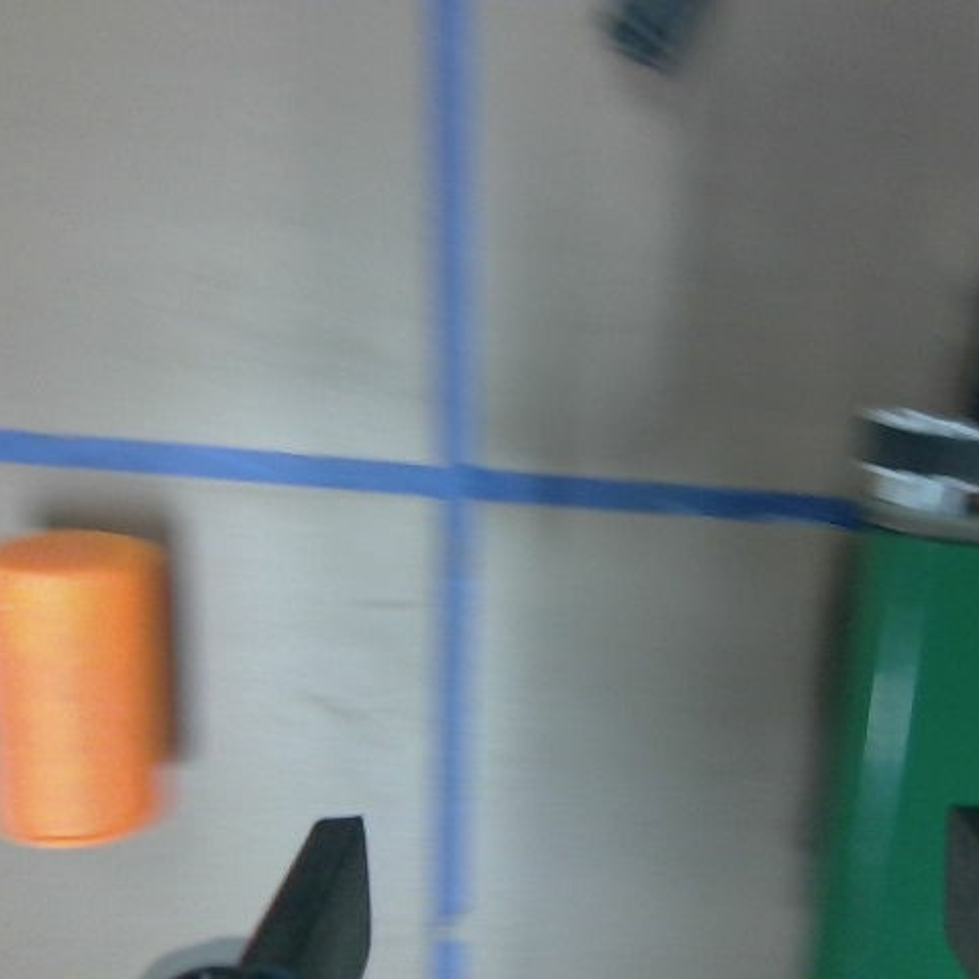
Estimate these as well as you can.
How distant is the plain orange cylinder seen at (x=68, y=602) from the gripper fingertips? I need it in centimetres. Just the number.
18.0

